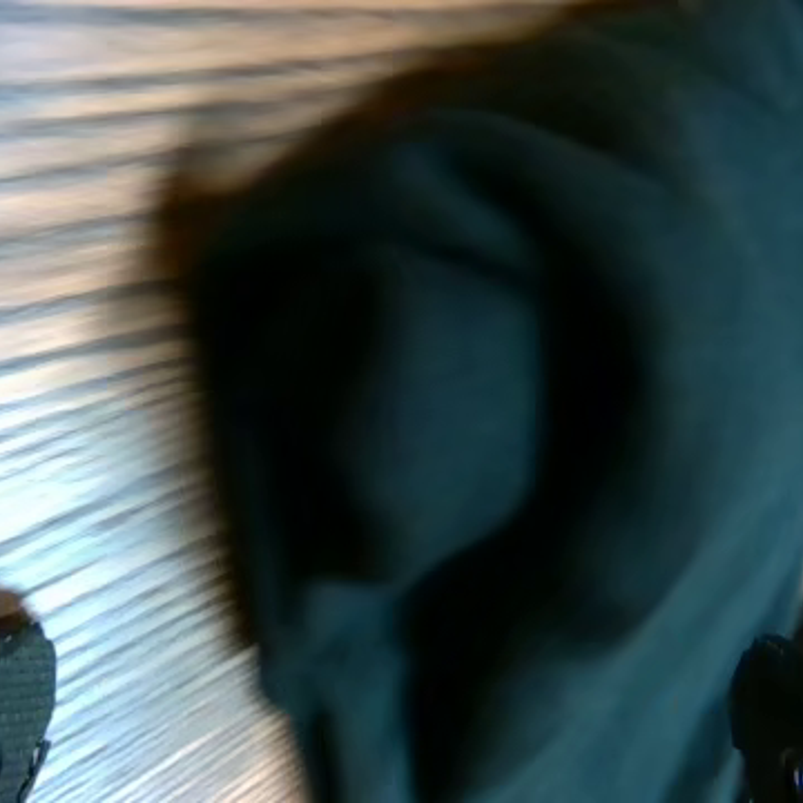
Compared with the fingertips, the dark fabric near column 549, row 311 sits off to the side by 2.3 cm right.
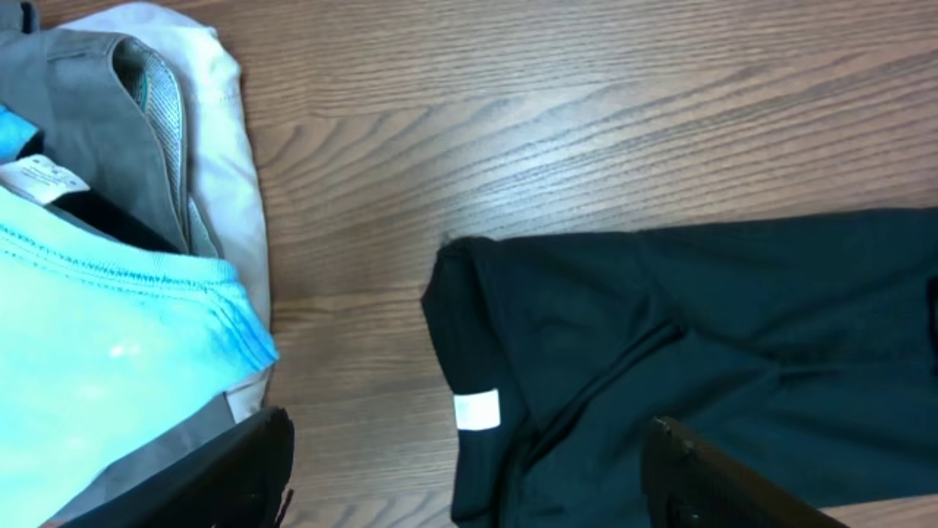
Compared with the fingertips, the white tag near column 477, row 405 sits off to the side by 0.5 cm right.
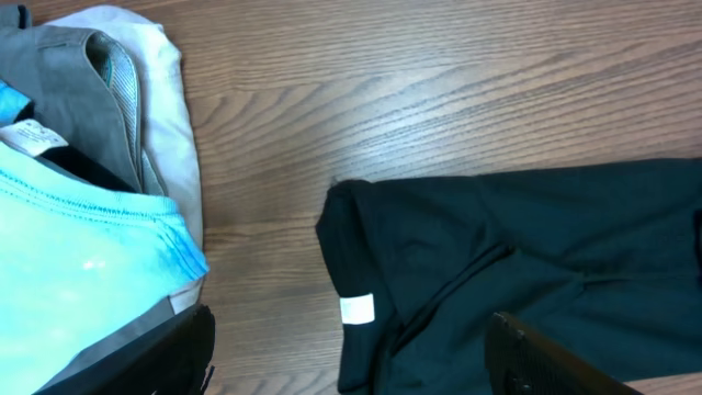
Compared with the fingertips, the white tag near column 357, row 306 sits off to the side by 0.5 cm right.
